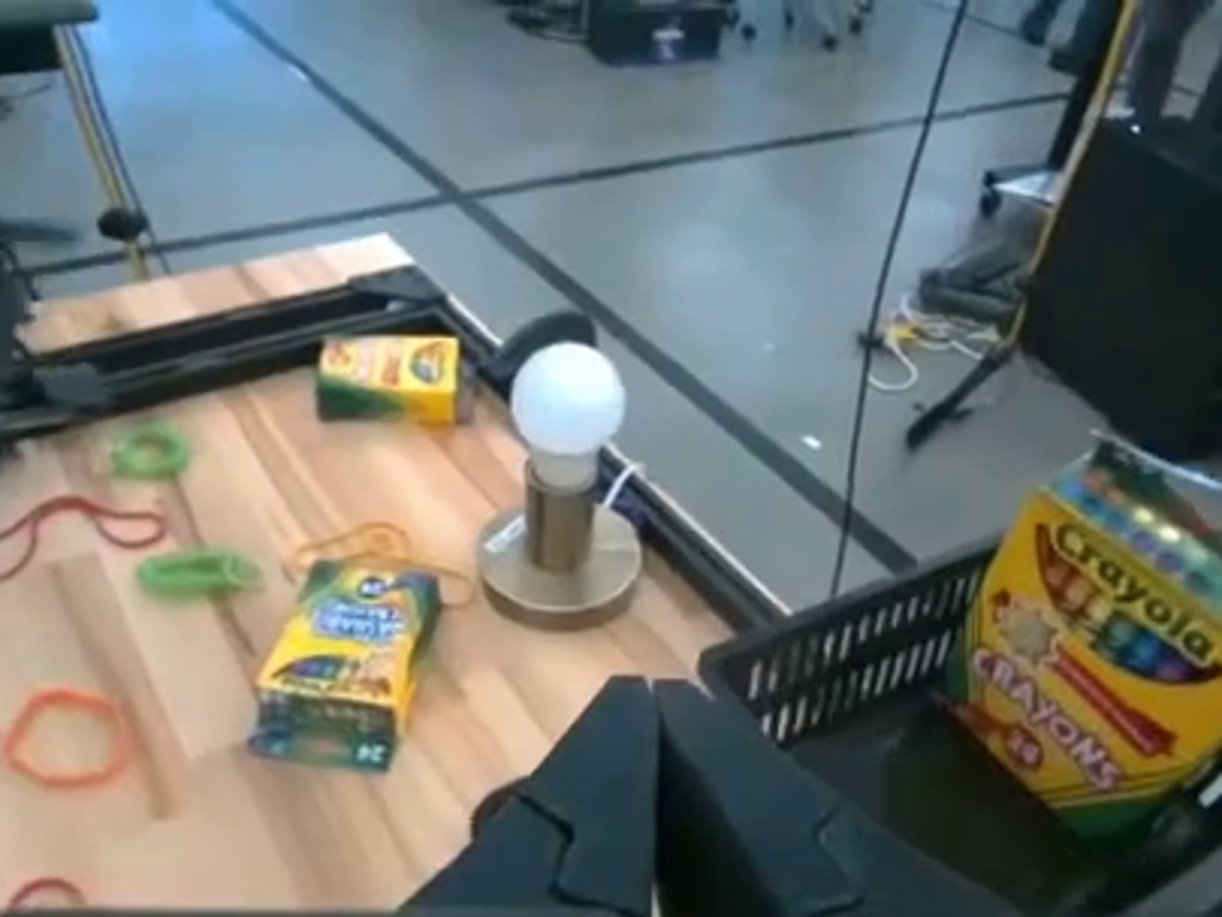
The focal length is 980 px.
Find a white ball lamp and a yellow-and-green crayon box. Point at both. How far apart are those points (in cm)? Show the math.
White ball lamp: pixel (556, 544), depth ~ 55.3 cm
Yellow-and-green crayon box: pixel (1166, 598), depth ~ 24.4 cm
Offset across the image ~ 15.8 cm
Depth offset = 55.3 - 24.4 = 30.9 cm
Total distance = sqrt(offset across the image**2 + depth offset**2) = sqrt(15.8**2 + 30.9**2) = 34.7 cm
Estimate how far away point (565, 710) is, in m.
0.516
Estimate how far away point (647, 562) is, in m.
0.604
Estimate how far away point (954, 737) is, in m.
0.322
